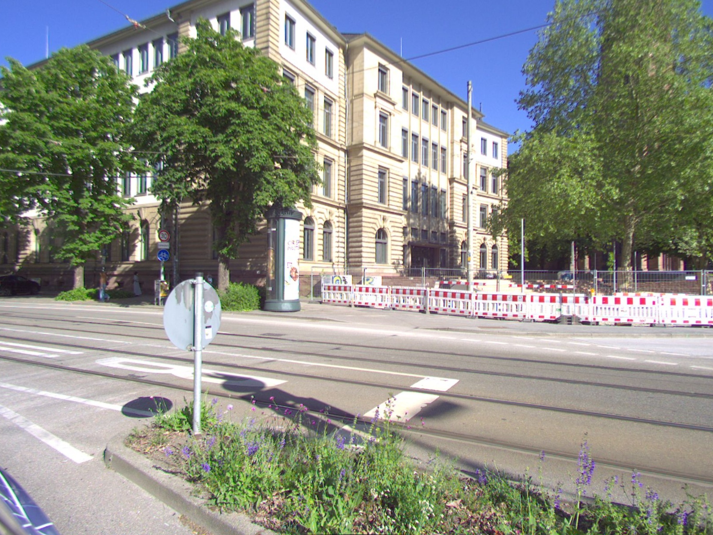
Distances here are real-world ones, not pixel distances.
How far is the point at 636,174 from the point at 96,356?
102 ft

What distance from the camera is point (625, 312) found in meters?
22.1

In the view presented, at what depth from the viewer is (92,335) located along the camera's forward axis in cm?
1155

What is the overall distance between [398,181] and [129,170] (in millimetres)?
20278

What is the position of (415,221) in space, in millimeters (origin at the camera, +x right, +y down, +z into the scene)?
(5496, -4110, 40929)

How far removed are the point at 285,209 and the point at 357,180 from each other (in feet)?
50.7

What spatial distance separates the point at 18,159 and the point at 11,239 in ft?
81.5

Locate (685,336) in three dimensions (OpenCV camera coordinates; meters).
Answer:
(9.49, 1.92, 12.76)

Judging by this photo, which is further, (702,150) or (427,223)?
(427,223)

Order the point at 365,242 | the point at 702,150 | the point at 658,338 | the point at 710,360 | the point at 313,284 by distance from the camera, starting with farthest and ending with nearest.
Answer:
the point at 365,242 → the point at 313,284 → the point at 702,150 → the point at 658,338 → the point at 710,360

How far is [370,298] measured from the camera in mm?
26368

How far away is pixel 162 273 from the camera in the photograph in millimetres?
31224

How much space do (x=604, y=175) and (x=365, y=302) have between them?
15936 mm

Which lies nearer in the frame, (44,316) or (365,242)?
(44,316)

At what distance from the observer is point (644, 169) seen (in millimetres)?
28513

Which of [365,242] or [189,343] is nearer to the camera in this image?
[189,343]

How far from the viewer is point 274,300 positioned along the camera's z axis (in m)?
19.3

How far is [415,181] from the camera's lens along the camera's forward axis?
41.0 metres

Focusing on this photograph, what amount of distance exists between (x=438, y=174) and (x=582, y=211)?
56.0 ft

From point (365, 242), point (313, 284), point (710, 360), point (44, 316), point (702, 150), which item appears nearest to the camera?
point (710, 360)

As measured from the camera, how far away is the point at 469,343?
10.6 m

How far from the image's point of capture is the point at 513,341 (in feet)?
36.6

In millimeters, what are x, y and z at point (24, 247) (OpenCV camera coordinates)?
(-29917, -1723, 40283)
